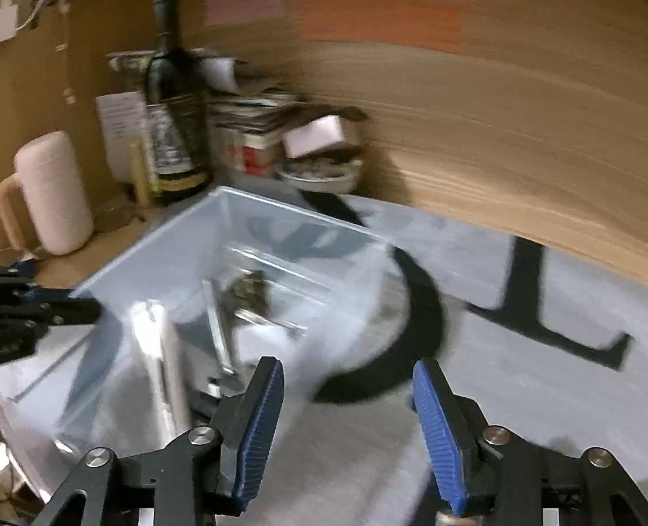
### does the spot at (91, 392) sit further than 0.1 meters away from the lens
yep

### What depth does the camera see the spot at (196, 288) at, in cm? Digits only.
31.8

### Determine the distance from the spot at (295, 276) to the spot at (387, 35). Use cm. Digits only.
31.2

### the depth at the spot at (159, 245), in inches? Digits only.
10.4

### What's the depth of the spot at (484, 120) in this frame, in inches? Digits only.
14.7

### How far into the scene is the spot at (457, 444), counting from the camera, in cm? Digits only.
7.0

